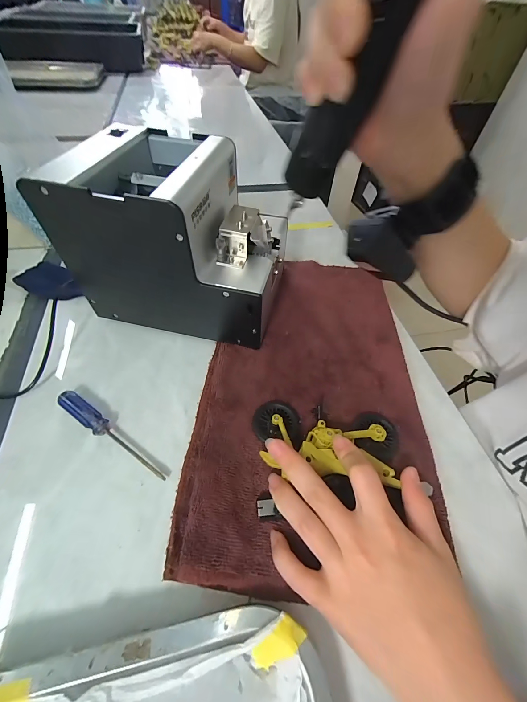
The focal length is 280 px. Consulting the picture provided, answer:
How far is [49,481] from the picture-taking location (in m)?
0.216

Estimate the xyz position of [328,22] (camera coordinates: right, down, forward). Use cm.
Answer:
(3.1, -15.7, 13.5)

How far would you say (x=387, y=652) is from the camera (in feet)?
0.493

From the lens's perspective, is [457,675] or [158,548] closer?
[457,675]

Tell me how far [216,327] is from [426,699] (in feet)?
0.874

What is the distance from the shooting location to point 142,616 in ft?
0.542

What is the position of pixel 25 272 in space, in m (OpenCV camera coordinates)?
(-0.279, -0.092, 0.333)

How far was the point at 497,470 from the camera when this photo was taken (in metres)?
0.239

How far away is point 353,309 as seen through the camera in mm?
319

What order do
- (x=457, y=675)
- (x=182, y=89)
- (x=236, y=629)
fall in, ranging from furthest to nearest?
1. (x=182, y=89)
2. (x=236, y=629)
3. (x=457, y=675)

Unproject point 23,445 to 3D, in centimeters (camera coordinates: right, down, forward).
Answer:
(-19.6, 7.7, 23.1)

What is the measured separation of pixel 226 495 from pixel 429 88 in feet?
0.887

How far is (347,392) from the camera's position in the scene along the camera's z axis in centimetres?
26.4

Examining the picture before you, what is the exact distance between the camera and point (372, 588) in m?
0.160

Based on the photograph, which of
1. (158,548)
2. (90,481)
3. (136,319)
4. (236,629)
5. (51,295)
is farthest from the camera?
(51,295)

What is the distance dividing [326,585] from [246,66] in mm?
1646

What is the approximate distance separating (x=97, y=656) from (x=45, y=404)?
18.6 centimetres

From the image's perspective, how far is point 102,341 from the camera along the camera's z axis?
0.975 ft

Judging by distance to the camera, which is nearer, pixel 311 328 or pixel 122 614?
pixel 122 614

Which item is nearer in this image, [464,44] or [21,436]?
[464,44]

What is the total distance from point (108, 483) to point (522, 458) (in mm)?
317

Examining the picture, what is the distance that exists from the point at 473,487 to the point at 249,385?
20.5 centimetres

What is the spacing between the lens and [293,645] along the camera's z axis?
0.156 meters
